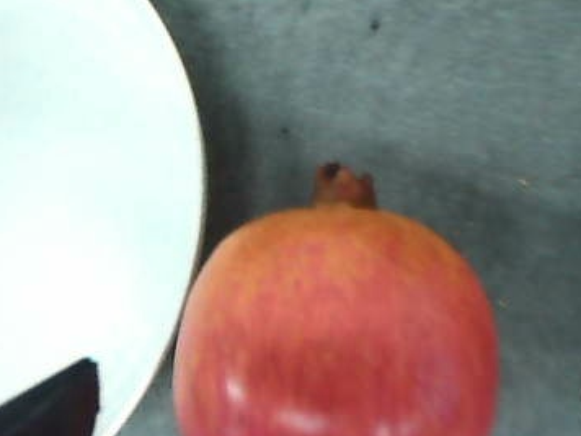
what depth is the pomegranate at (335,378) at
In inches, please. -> Approx. 5.7 inches.
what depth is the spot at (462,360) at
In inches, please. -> Approx. 6.0 inches.
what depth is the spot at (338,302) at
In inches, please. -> Approx. 5.9 inches.
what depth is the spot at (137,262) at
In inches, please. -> Approx. 9.0 inches.
